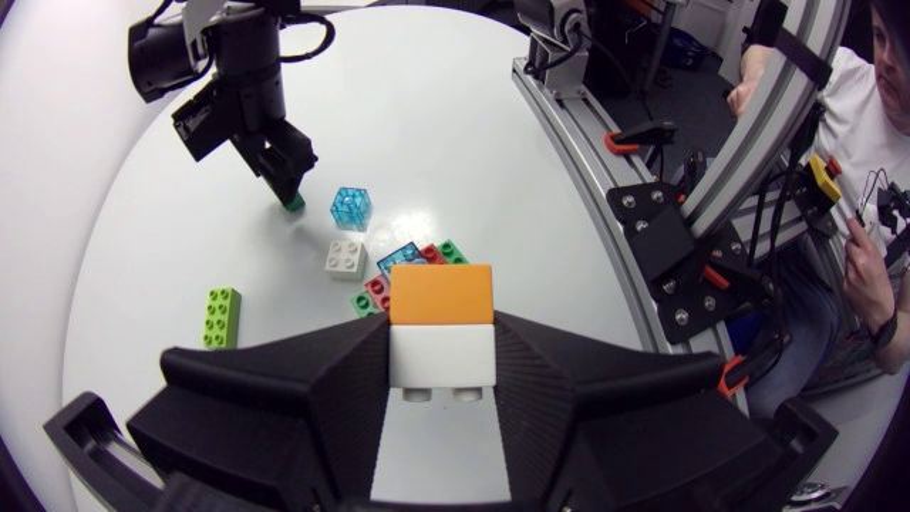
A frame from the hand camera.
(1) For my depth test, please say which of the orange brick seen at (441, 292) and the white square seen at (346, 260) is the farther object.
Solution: The white square
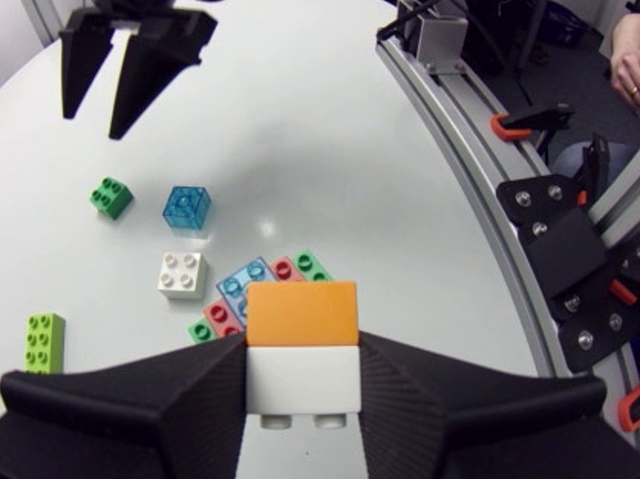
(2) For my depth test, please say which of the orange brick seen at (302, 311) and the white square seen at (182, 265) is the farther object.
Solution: The white square
